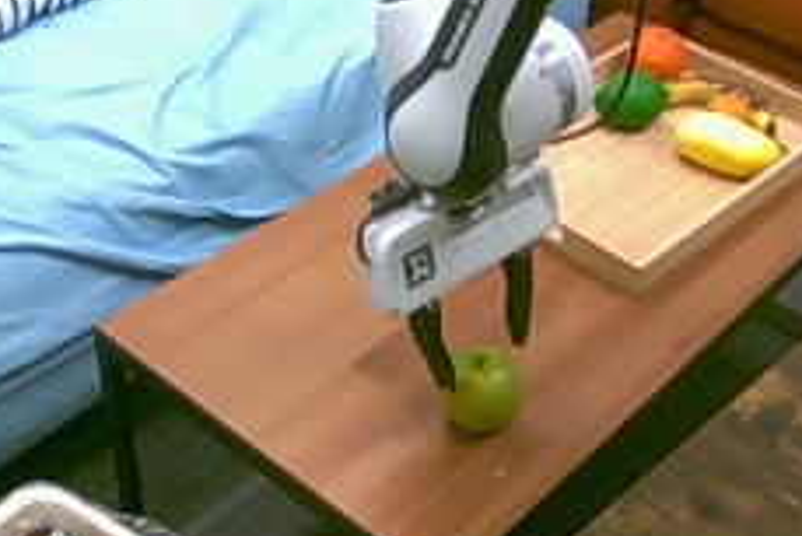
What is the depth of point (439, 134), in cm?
97.0
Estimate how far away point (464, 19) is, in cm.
93.7
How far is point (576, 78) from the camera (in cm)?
103.9
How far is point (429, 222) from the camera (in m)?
1.129
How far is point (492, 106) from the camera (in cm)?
95.1
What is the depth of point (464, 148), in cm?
96.7
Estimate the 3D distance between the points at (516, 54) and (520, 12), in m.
0.031
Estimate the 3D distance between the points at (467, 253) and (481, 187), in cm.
18.3
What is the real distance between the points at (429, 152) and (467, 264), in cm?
21.2
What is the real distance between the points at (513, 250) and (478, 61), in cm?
30.7
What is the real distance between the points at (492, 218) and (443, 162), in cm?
21.0
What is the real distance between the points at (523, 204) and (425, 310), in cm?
12.8
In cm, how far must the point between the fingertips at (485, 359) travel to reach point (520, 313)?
5.1
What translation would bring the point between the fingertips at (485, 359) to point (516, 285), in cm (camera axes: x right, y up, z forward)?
2.7, 6.5, -0.8
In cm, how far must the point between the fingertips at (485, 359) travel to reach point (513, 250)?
10.1
